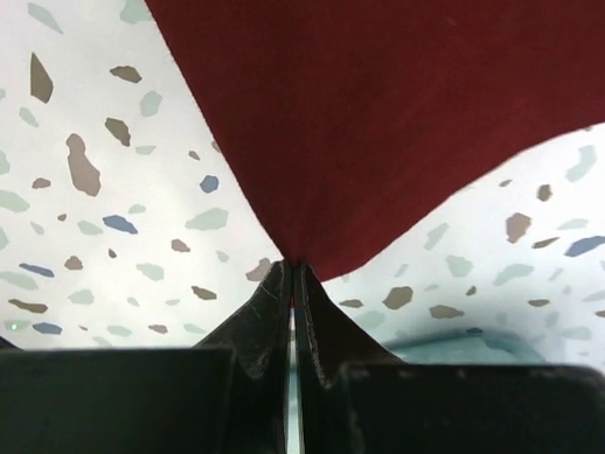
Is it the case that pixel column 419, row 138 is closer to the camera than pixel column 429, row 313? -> Yes.
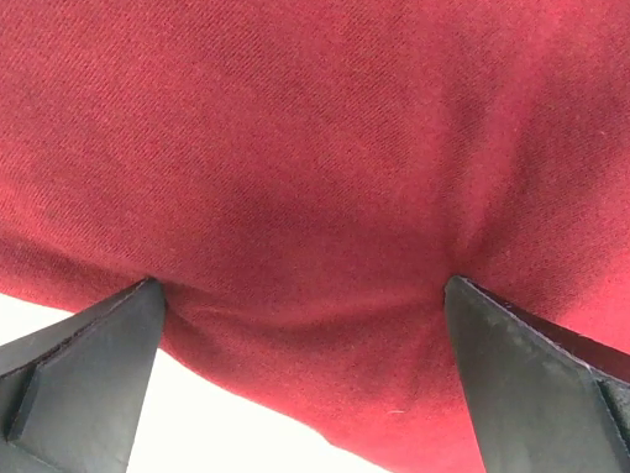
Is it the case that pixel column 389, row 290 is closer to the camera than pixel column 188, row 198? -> No.
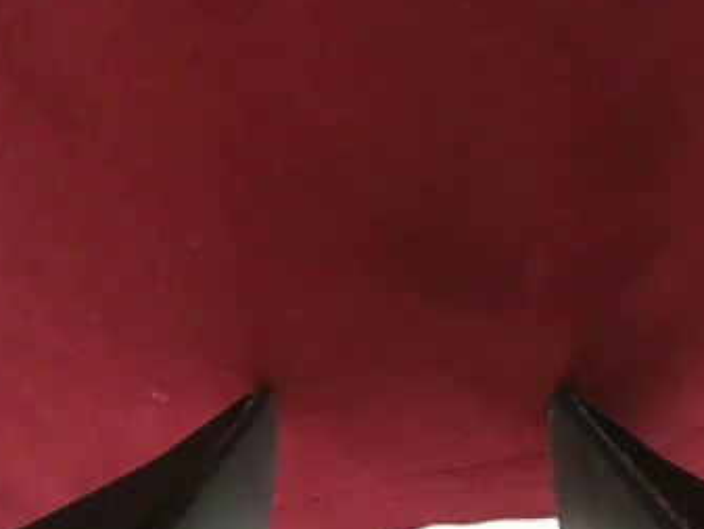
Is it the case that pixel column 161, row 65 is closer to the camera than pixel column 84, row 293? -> Yes.
